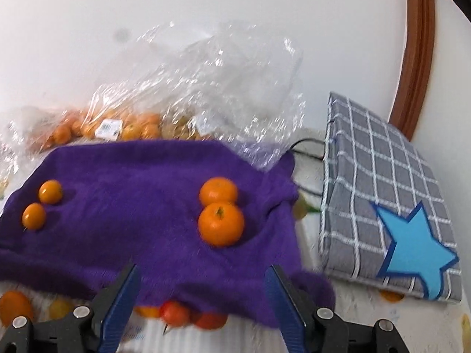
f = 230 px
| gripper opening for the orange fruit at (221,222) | 1.7 in |
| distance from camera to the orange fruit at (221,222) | 7.7 in |
